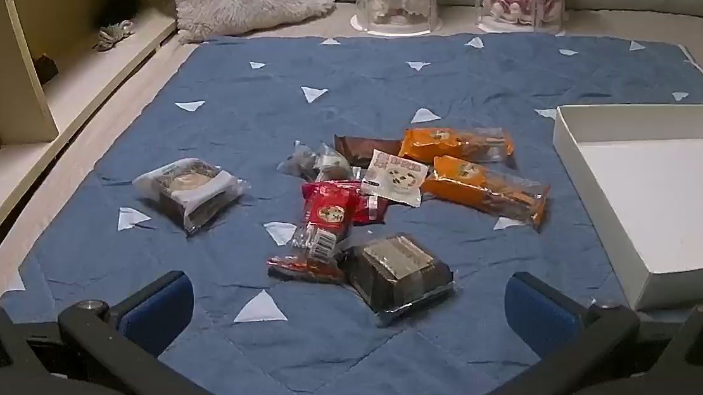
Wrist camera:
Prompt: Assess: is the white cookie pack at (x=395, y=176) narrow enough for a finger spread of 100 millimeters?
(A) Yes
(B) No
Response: A

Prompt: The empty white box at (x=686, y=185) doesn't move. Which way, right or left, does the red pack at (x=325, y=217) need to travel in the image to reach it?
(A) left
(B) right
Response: B

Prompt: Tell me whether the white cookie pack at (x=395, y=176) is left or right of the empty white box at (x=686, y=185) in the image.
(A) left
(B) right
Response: A

